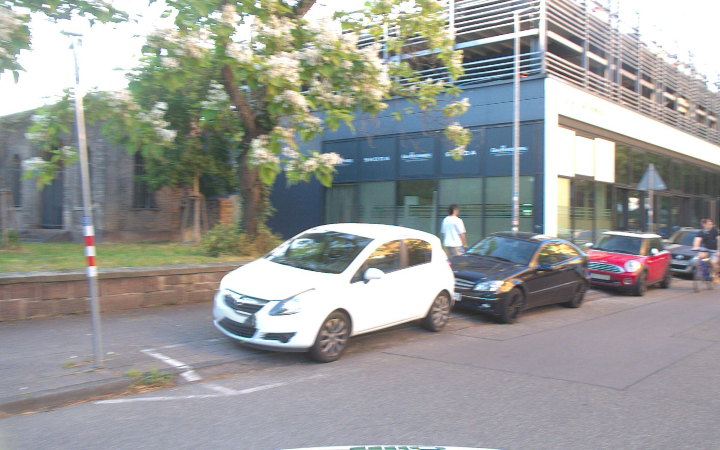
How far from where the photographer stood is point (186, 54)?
6675 millimetres

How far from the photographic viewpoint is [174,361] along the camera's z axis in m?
6.60

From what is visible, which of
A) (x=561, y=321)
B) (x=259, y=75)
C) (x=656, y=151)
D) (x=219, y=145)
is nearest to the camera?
(x=259, y=75)

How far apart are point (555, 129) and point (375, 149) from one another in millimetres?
6622

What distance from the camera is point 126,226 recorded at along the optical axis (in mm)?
24626

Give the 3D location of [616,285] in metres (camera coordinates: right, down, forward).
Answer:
(6.08, 1.49, 14.70)

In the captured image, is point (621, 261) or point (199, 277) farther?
point (621, 261)

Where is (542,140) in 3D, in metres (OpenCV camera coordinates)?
(5.44, -2.38, 18.66)

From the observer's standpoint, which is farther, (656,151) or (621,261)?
(656,151)

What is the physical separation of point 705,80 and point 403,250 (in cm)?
3036

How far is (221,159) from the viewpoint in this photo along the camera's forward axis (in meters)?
23.9

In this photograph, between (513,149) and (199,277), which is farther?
(513,149)

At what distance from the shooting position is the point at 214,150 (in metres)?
23.4

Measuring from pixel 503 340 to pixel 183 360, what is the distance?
4348 mm

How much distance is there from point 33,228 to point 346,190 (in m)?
14.4

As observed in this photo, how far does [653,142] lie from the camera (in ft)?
83.6

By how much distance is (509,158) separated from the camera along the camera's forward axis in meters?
19.3

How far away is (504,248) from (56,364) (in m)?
8.00

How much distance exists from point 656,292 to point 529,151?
226 inches

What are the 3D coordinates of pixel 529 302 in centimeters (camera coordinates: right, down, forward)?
(297, 140, 1100)

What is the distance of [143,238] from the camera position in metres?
25.2

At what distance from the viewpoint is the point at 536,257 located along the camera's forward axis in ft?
36.7

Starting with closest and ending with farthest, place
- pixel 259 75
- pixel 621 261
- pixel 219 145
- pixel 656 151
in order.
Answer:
pixel 259 75 < pixel 621 261 < pixel 219 145 < pixel 656 151
